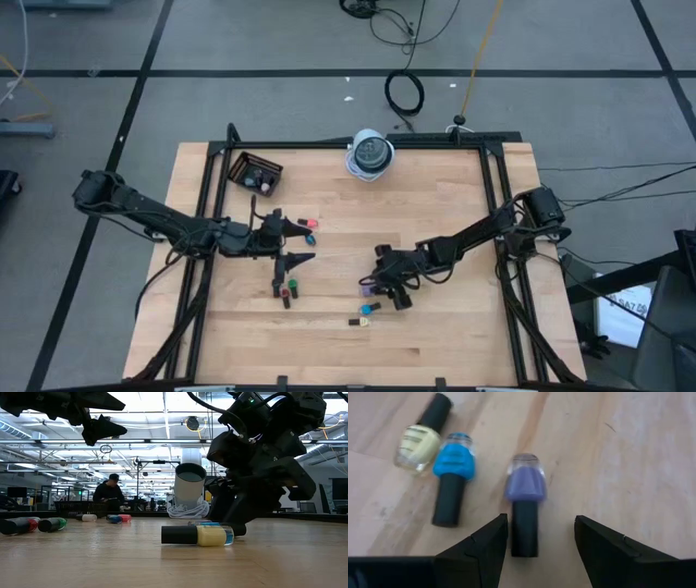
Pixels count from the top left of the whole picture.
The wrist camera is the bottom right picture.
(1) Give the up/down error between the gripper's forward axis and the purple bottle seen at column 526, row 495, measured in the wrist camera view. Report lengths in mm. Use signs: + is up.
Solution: 18
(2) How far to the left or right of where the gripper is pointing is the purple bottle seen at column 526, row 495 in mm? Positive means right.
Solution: -9
